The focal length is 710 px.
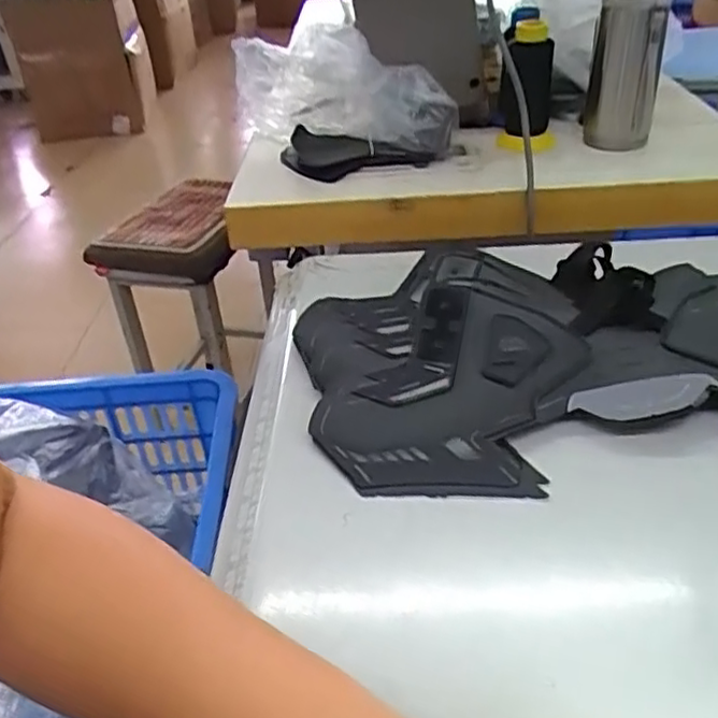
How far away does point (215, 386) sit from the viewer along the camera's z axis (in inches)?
29.55

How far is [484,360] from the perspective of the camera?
1.558 feet

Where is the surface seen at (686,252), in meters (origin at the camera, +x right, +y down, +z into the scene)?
(0.304, -0.099, 0.661)

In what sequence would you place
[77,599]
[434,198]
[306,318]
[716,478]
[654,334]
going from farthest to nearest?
[434,198] > [306,318] > [654,334] > [716,478] > [77,599]

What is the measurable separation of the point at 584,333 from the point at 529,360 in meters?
0.046

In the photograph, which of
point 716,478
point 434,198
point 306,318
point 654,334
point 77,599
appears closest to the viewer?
point 77,599

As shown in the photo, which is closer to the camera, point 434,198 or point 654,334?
point 654,334

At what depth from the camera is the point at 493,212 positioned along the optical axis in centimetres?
68.3

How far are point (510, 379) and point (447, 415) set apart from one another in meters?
0.048

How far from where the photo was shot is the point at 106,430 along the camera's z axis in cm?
78.7

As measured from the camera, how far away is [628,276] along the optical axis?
51.7 cm

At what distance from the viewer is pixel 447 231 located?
703mm

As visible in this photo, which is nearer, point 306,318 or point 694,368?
point 694,368

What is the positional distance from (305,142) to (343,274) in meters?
0.224

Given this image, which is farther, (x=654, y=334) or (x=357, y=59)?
(x=357, y=59)

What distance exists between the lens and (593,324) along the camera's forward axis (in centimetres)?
49.2

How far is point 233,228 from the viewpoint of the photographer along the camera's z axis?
0.698 meters

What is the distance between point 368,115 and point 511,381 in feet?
1.331

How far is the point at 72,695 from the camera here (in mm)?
291

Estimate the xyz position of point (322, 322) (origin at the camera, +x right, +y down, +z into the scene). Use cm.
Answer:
(-2.8, -2.8, 55.1)

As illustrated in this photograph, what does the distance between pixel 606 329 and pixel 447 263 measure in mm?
133

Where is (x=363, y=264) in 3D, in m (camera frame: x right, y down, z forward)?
(0.004, -0.086, 0.654)

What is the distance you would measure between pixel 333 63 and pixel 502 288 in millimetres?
399
